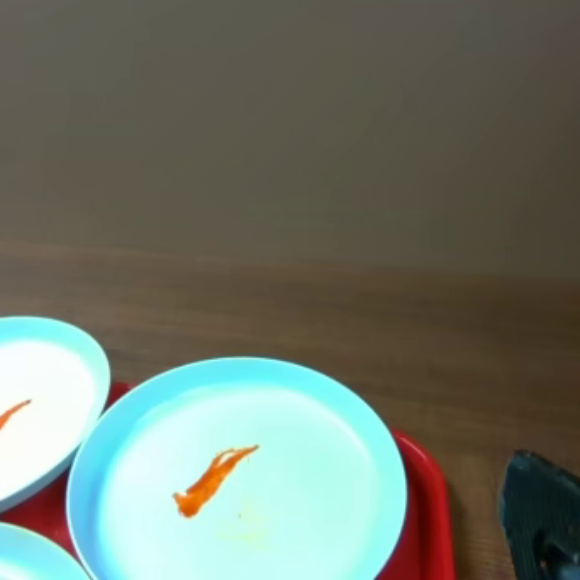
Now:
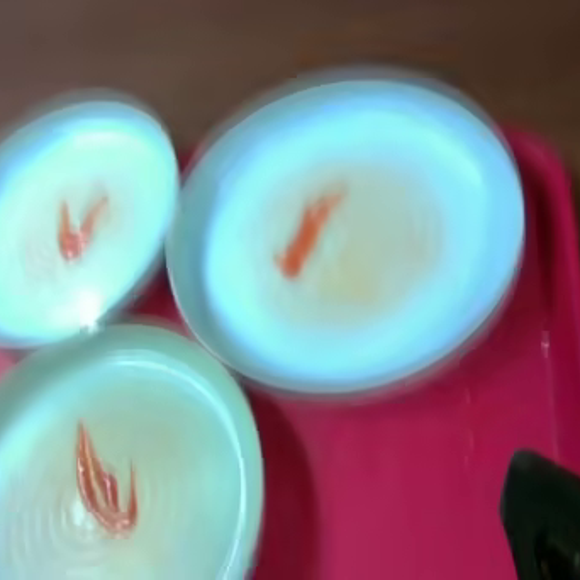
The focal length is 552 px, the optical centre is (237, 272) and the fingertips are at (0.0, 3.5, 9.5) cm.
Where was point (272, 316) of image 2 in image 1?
[158, 547]
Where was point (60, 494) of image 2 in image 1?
out of view
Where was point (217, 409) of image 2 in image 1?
out of view
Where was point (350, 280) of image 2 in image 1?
[243, 529]
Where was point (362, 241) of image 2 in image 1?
[261, 495]
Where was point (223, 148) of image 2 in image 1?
[155, 385]
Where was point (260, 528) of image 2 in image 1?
out of view
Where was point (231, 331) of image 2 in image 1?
[112, 553]
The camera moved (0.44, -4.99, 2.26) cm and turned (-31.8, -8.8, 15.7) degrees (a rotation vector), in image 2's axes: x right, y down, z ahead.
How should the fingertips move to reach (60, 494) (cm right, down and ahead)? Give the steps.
In image 1: out of view, so can't triangulate
Estimated depth ≈ 27.8 cm
Right of the camera = (x - centre x) * depth / focal length = (60 - 237) * 27.8 / 552 = -8.9 cm
Down from the camera = (y - centre y) * depth / focal length = (494 - 272) * 27.8 / 552 = 11.2 cm
Offset = (right, down, depth) - fingertips = (-8.9, 11.2, 27.8) - (0.0, 3.5, 9.5) = (-8.9, 7.7, 18.3) cm
Between the fingers? no
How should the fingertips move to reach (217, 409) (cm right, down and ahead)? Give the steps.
In image 1: out of view, so can't triangulate
Estimated depth ≈ 27.2 cm
Right of the camera = (x - centre x) * depth / focal length = (217 - 237) * 27.2 / 552 = -1.0 cm
Down from the camera = (y - centre y) * depth / focal length = (409 - 272) * 27.2 / 552 = 6.8 cm
Offset = (right, down, depth) - fingertips = (-1.0, 6.8, 27.2) - (0.0, 3.5, 9.5) = (-1.0, 3.3, 17.7) cm
Between the fingers? no
